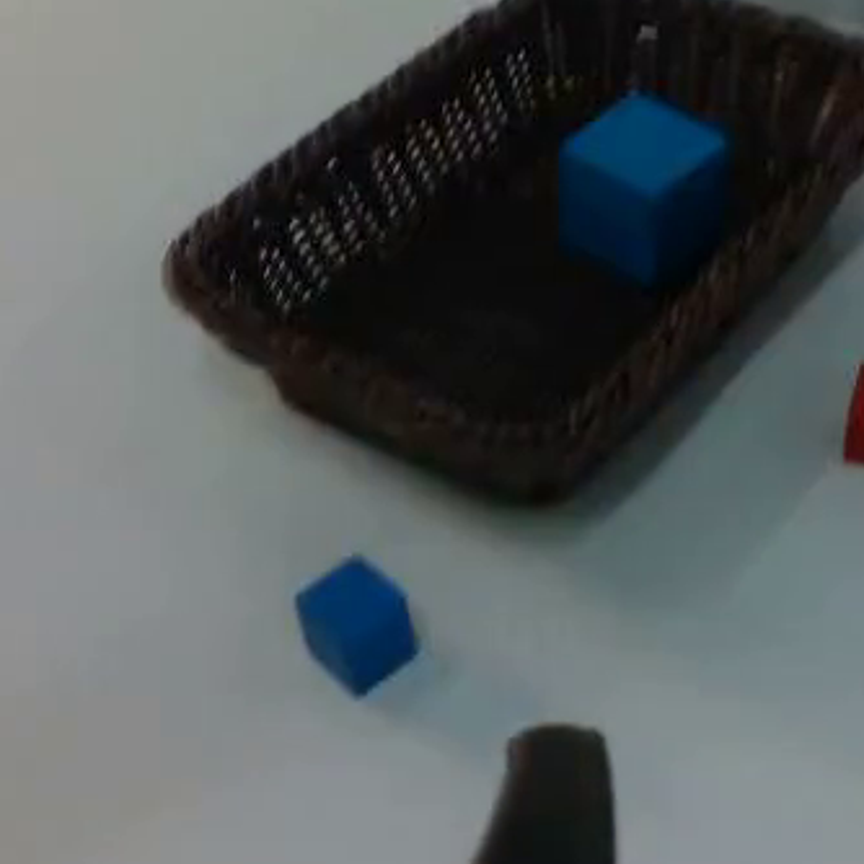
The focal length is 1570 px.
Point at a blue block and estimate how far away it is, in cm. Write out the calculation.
Position in the image: (355, 616)
Endpoints: (323, 577), (392, 671)
Span in the image = √((392 − 323)² + (671 − 577)²) = 117 px
Physical span ≈ 3.9 cm
Distance = focal length × physical span ÷ span in the image = 1570 × 3.9 ÷ 117 = 52.3 cm
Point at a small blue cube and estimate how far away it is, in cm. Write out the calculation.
Position in the image: (642, 172)
Endpoints: (565, 150), (723, 229)
Span in the image = √((723 − 565)² + (229 − 150)²) = 177 px
Physical span ≈ 7.5 cm
Distance = focal length × physical span ÷ span in the image = 1570 × 7.5 ÷ 177 = 66.5 cm
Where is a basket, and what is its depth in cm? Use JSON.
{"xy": [384, 267], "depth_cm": 66.9}
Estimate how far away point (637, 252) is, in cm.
64.3
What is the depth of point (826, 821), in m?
0.477
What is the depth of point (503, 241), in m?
0.684
